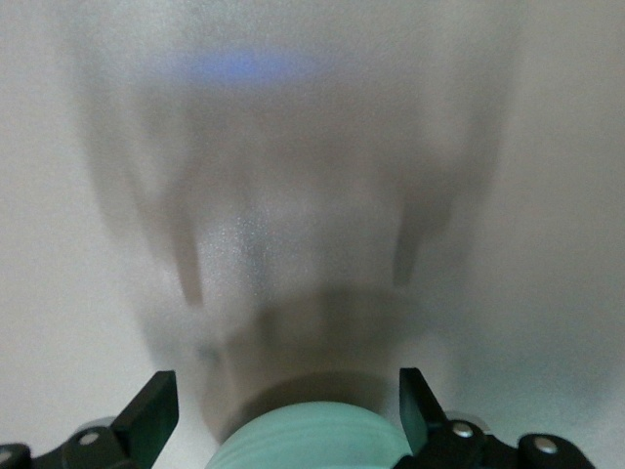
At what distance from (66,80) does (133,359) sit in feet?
0.407

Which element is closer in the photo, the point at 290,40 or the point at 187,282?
the point at 290,40

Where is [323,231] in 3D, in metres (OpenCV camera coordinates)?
(0.004, -0.002, 0.159)

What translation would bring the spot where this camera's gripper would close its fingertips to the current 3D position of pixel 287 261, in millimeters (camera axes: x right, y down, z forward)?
(-1, -49, 0)

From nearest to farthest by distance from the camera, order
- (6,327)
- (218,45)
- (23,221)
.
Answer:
(218,45)
(23,221)
(6,327)

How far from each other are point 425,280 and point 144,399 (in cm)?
12.4

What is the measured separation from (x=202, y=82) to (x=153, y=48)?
0.059 ft

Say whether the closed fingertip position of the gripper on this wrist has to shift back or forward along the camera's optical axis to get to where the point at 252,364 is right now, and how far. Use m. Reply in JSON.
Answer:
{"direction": "forward", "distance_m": 0.025}

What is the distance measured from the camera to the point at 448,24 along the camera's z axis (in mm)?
128

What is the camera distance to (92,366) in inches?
7.08

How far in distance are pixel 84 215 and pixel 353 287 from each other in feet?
0.377

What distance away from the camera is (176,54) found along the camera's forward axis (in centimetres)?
12.4

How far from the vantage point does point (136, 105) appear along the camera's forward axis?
0.425ft

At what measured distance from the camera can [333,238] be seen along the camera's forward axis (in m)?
0.161

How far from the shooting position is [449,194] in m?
0.157

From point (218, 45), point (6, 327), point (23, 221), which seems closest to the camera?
point (218, 45)

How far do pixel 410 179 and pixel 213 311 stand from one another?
0.342ft

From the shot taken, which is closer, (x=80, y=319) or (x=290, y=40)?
(x=290, y=40)

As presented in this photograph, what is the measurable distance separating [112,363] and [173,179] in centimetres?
10.1

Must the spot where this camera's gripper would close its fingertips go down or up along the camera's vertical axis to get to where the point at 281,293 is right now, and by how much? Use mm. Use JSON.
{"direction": "up", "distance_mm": 34}

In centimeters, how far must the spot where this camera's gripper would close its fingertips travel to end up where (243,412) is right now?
6.0

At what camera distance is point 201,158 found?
0.460 ft

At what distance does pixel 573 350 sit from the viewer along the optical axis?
20.4 centimetres

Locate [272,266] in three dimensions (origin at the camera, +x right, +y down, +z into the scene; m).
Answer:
(-0.018, 0.013, 0.164)

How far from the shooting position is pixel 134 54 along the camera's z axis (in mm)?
122

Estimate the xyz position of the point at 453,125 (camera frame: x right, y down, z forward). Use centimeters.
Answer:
(5.3, -4.2, 14.4)

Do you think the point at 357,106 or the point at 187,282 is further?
the point at 187,282
